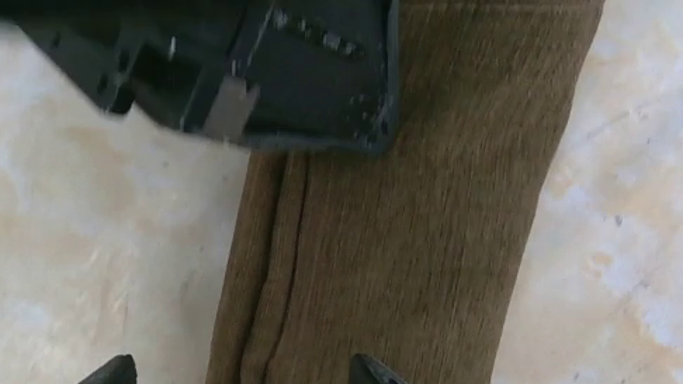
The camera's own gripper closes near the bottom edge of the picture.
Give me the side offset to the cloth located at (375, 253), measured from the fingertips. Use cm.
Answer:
Right: 3.6 cm.
